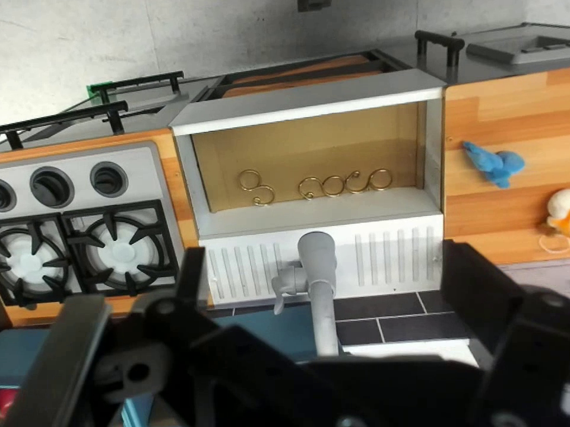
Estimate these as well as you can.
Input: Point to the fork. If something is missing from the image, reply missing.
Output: missing
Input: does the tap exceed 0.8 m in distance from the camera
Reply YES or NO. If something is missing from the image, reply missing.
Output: NO
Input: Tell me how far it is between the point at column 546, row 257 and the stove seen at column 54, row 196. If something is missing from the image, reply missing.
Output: 0.677 m
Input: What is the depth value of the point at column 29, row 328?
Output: 0.657 m
